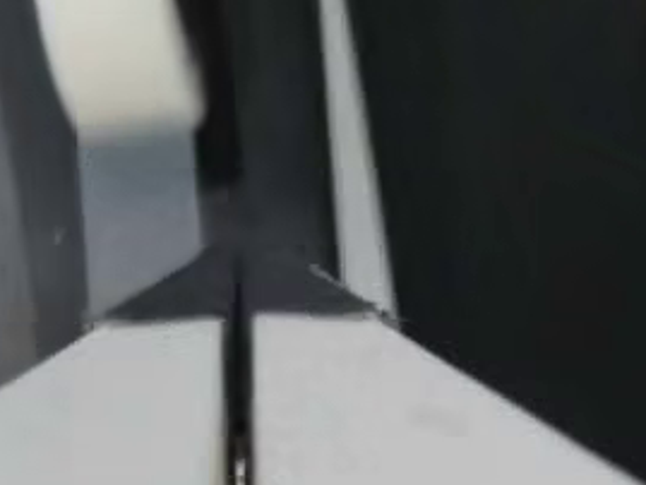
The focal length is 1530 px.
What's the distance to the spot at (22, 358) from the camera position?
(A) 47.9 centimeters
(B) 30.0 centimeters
B
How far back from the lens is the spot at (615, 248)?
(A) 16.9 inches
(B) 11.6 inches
B
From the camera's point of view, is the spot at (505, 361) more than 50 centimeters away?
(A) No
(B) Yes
A
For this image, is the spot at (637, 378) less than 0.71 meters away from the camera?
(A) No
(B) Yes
B
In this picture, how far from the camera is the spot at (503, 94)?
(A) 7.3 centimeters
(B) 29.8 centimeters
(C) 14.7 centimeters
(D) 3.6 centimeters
B
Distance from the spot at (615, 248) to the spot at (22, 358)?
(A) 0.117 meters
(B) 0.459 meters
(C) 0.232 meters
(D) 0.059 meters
A
